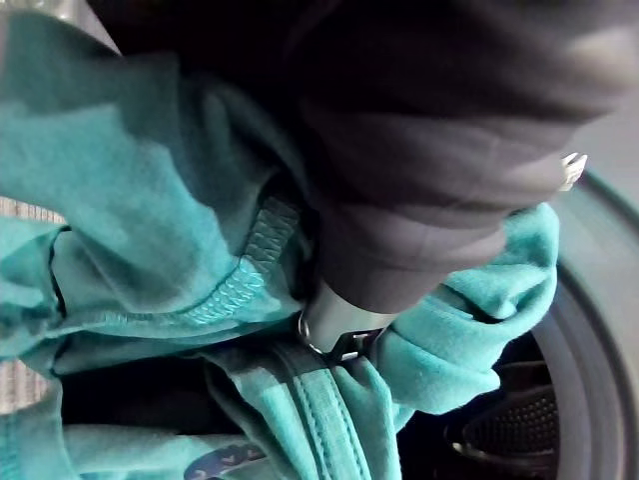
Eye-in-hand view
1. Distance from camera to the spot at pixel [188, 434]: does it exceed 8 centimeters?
yes
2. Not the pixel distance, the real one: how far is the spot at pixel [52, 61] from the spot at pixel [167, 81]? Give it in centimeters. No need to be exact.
3 centimeters
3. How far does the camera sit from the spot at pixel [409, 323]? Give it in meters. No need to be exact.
0.09 meters
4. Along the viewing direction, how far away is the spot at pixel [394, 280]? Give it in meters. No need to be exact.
0.08 meters
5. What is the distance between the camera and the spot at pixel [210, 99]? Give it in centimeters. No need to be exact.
8 centimeters
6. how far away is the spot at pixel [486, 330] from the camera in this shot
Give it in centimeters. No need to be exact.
9 centimeters
